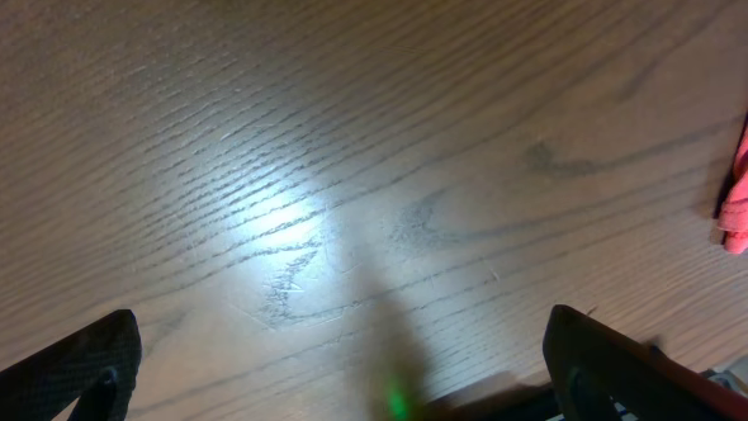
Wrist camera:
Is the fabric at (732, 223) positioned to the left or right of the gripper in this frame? Right.
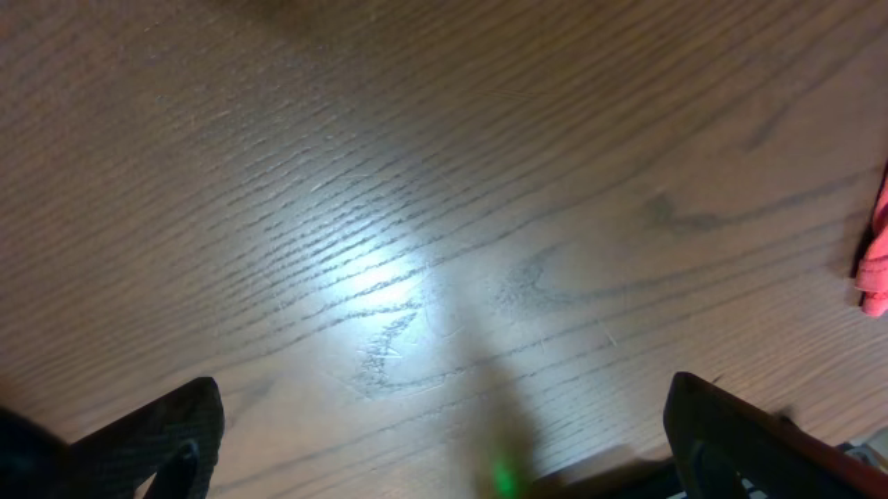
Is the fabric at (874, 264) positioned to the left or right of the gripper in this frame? Right.
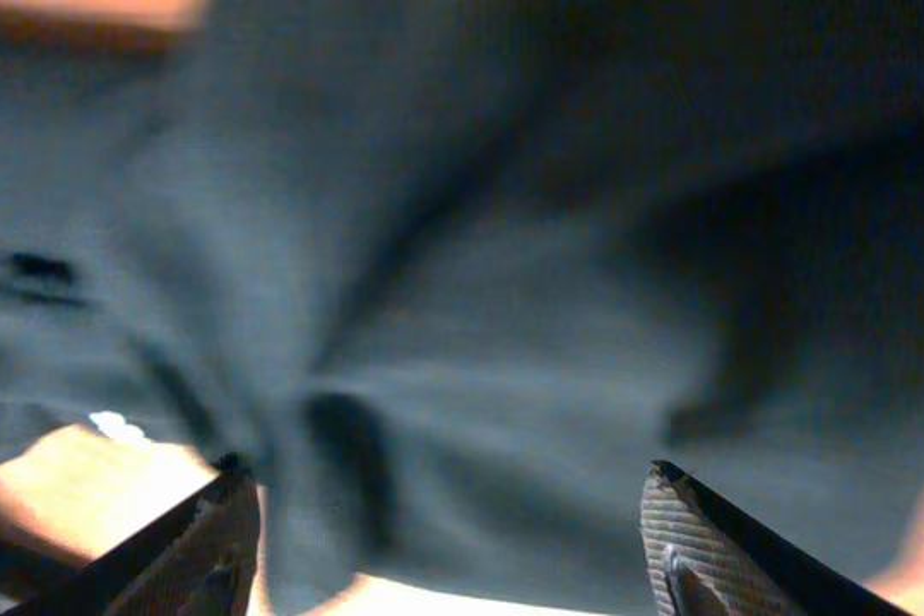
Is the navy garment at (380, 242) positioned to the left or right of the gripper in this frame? Left.
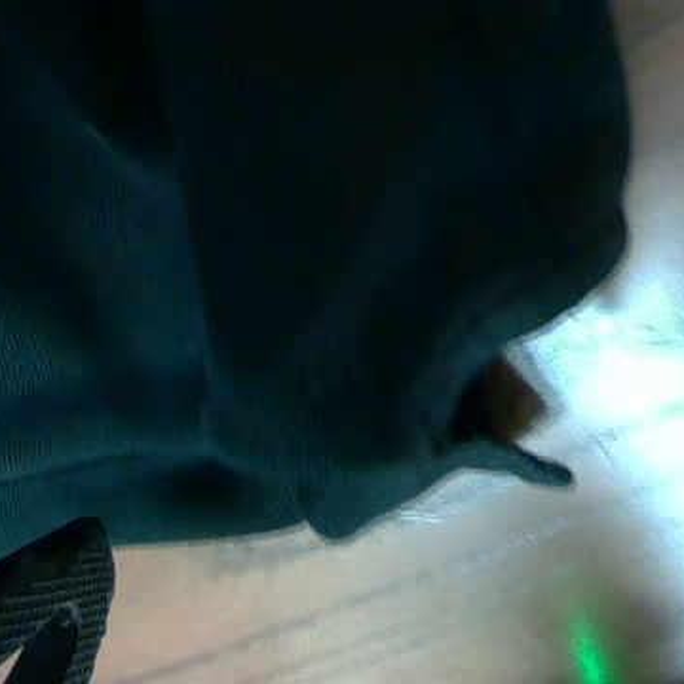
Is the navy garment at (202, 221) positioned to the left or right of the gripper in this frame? Left.
